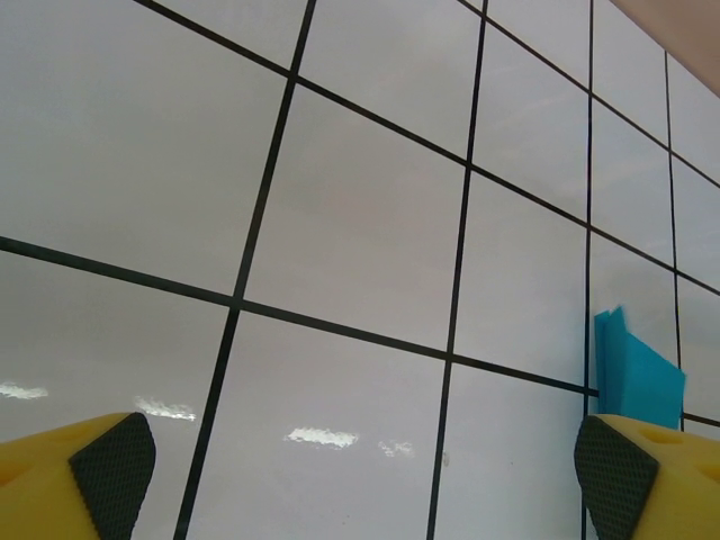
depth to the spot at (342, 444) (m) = 0.170
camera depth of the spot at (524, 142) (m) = 0.257
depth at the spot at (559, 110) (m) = 0.280
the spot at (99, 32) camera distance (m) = 0.153
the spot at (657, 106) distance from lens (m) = 0.348
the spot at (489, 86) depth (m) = 0.250
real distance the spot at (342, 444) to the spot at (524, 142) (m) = 0.195
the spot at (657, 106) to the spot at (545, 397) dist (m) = 0.268
